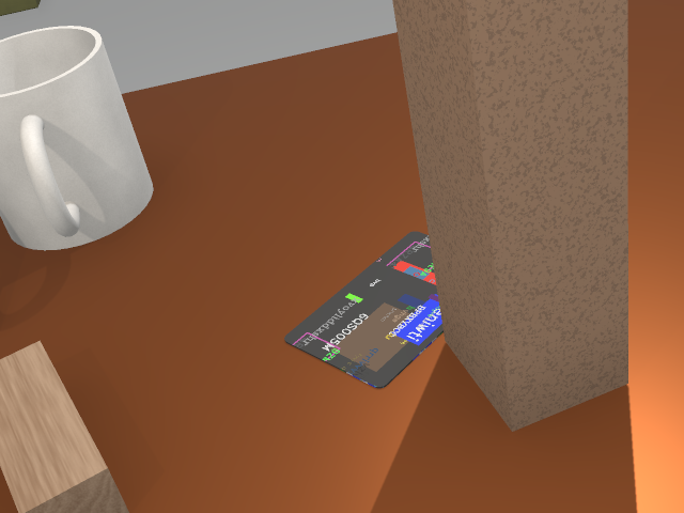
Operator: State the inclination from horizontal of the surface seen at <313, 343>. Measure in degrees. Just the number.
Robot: 0
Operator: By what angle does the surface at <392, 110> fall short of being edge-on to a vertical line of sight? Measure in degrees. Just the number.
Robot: 90
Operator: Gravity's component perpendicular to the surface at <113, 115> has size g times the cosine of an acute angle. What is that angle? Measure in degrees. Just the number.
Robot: 90
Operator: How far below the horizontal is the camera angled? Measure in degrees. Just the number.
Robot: 35
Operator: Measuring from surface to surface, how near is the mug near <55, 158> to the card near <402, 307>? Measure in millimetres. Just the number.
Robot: 119
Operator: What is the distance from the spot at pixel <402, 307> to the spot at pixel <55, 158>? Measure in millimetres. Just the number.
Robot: 182
